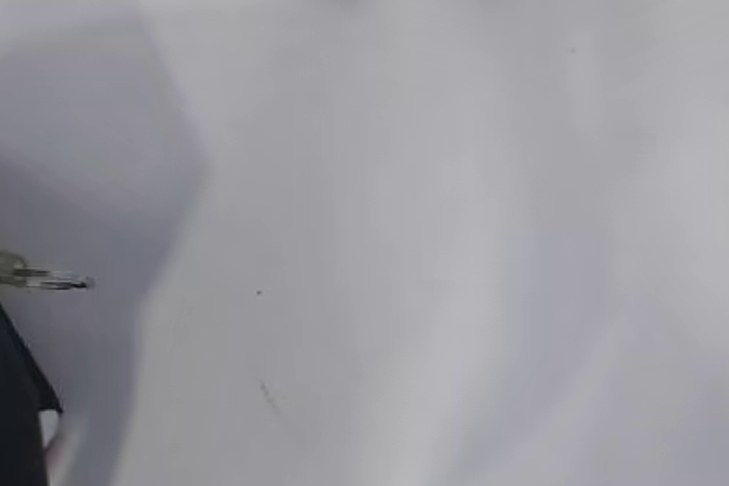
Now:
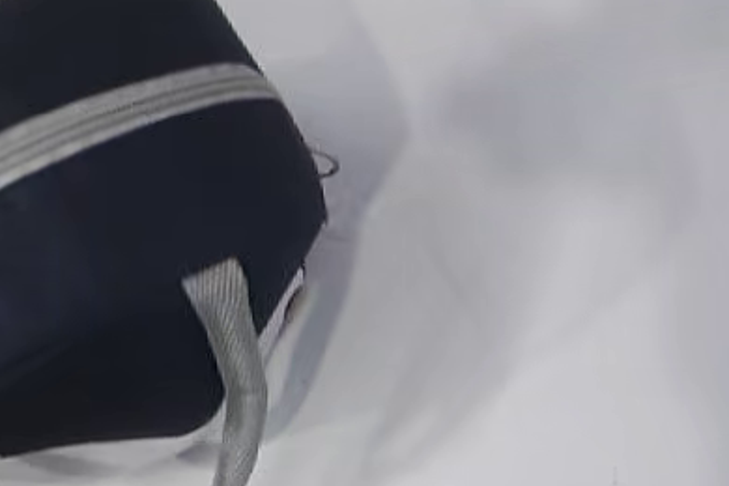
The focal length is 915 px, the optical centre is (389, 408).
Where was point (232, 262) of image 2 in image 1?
out of view
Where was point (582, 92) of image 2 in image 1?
[460, 128]
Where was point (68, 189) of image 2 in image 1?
out of view
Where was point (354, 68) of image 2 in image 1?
[118, 66]
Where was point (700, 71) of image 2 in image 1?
[620, 105]
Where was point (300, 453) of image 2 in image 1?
out of view
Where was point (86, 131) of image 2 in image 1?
out of view
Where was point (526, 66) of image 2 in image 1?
[379, 80]
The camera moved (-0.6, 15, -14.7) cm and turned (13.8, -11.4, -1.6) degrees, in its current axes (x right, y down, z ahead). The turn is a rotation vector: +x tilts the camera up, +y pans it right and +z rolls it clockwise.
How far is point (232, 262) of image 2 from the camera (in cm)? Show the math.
Match in image 1: out of view, so can't triangulate
Depth ≈ 30.2 cm
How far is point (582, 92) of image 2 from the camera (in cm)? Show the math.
Match in image 1: (460, 128)
Lens distortion: small
With the camera's turn undone = (460, 128) rotated by (-13.8, 11.4, 1.6) degrees = (647, 356)
Shift in y = 356 - 92 = 264 px
Pixels from centre = 356 - 408 = -52 px
Depth = (focal length · move down - pixels from centre · move ahead) / shift = (915 · 15 - (-52) · (-14.7)) / 264 = (13725 - 764.4) / 264 = 12960.6 / 264 = 49.1 cm
